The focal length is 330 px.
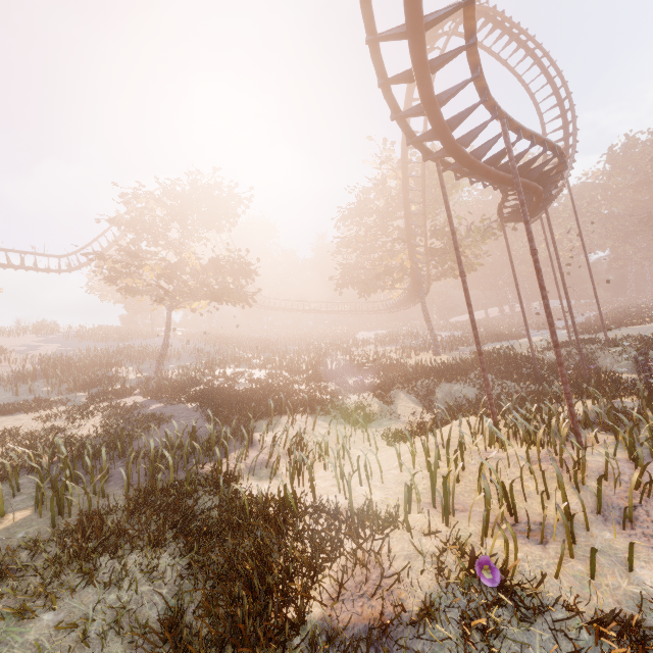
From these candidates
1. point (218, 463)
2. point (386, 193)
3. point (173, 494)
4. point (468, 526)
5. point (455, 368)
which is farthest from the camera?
point (386, 193)

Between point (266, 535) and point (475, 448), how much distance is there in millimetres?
6354

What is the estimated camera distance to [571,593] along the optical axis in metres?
4.59

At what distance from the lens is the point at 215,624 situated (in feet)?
15.1

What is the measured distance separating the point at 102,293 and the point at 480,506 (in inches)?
2816

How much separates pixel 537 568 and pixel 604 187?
94387 millimetres

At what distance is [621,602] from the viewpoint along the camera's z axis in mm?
4434

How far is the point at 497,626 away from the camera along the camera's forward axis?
420 centimetres

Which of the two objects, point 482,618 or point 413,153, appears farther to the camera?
point 413,153

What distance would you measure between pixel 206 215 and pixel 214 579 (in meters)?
22.7

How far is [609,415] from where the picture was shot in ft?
31.8

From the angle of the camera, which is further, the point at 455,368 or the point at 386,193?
the point at 386,193

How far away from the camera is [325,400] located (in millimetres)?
17125

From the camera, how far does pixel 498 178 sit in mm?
10672

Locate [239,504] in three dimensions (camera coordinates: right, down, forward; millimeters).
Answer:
(-2122, 4331, 7941)

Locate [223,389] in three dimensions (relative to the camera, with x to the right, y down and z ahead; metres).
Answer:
(-6.47, 3.96, 20.61)

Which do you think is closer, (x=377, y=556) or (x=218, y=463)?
(x=377, y=556)

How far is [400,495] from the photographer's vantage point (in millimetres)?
7422

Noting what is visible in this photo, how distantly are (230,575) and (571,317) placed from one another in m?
18.9

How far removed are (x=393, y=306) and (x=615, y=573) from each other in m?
40.8

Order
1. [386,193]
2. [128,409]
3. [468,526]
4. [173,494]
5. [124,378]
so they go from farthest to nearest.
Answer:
1. [386,193]
2. [124,378]
3. [128,409]
4. [173,494]
5. [468,526]

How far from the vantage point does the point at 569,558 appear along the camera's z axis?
5.10 m

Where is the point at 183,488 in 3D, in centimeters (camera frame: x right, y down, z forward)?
(-362, 409, 825)
